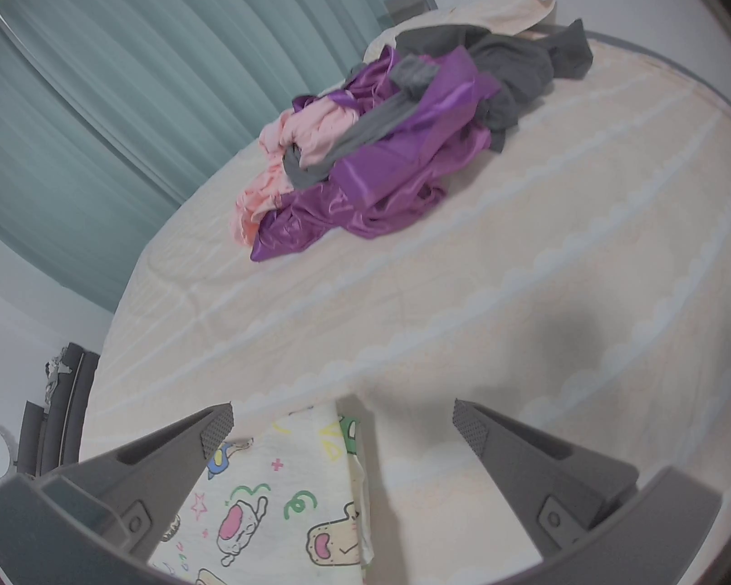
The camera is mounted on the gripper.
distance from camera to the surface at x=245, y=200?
around 385 mm
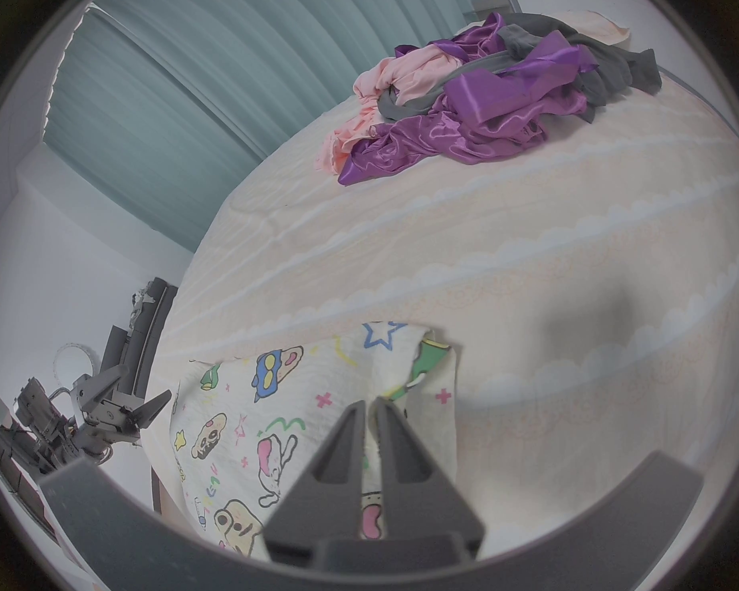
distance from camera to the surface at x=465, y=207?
around 145 mm
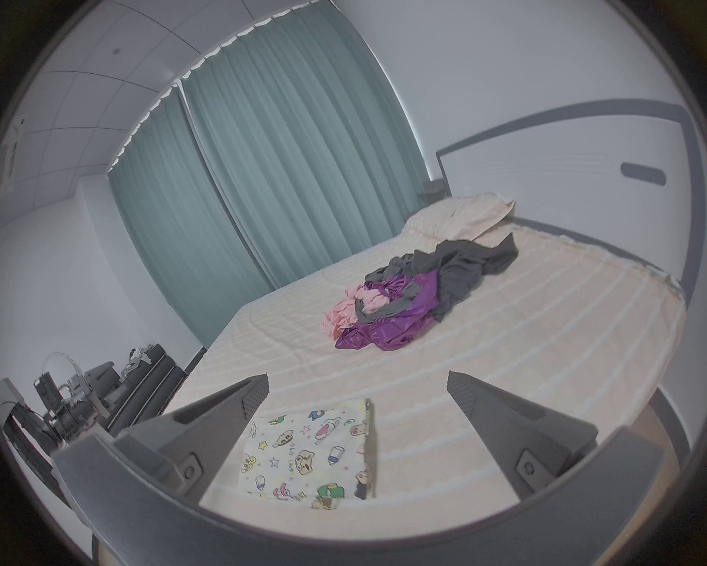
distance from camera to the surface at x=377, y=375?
around 435 mm
